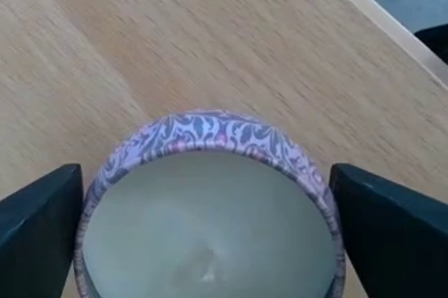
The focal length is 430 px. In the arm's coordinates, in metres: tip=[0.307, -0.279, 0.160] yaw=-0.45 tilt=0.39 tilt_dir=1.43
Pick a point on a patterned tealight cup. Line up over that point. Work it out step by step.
Patterned tealight cup: pixel (204, 225)
Where the gripper would land: (215, 178)
Offset right in the picture ≈ -0.002 m
Offset up in the picture ≈ -0.009 m
Picture right, in the arm's axes = (cos(yaw), sin(yaw)) = (cos(-0.45), sin(-0.45)) = (0.900, -0.435)
Picture up, in the arm's axes = (-sin(yaw), cos(yaw)) = (0.435, 0.900)
Move = offset right × picture right + offset up × picture up = -0.002 × (0.900, -0.435) + (-0.009) × (0.435, 0.900) = (-0.006, -0.007) m
Target = tip + move = (0.307, -0.279) + (-0.006, -0.007) = (0.301, -0.286) m
Length of the move = √((-0.006)² + (-0.007)²) = 0.009 m
Lined up before moving (within 0.02 m)? 0.009 < 0.02, so yes
